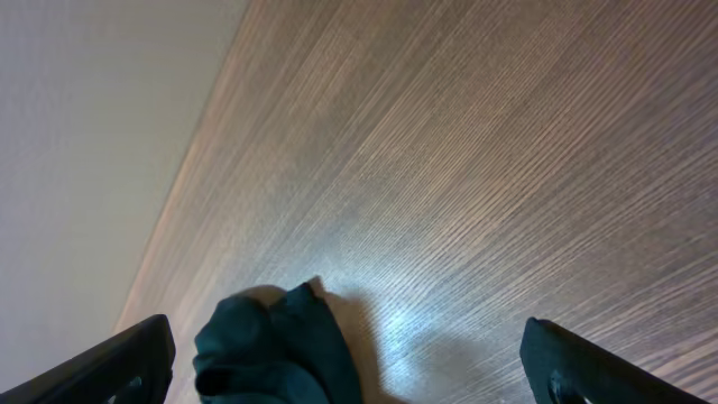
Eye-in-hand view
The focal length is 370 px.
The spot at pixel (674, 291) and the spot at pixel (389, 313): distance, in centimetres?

roughly 20.2 cm

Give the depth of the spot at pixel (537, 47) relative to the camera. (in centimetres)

roughly 24.6 cm

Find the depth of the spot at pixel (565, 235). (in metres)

roughly 0.241 m

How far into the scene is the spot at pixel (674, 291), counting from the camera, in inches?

roughly 8.2 in

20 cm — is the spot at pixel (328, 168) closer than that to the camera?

no

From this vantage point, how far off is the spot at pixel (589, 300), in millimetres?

roughly 234 mm

